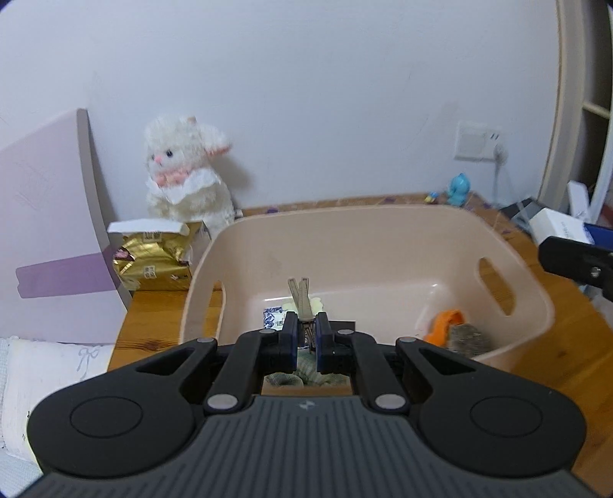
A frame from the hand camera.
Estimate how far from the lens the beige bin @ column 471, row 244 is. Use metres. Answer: The camera is 0.303 metres from the beige bin @ column 471, row 244.
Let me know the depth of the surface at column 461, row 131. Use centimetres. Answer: Estimated at 55.3 centimetres.
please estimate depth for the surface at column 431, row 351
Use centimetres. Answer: Somewhere near 8.6 centimetres.
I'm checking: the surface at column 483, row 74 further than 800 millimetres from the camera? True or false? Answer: False
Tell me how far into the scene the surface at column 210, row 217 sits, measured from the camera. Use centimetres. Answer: Around 45.3 centimetres.
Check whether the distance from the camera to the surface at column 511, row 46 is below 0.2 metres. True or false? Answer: False
